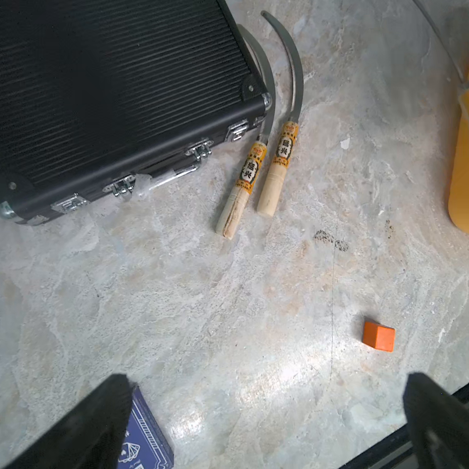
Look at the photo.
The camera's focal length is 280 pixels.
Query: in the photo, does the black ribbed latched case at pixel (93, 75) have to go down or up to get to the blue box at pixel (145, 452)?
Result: Down
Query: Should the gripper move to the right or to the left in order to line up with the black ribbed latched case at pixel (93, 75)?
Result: Left
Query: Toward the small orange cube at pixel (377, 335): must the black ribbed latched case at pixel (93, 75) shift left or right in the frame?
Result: Right
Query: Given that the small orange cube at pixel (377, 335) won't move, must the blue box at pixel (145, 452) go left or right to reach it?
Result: Right
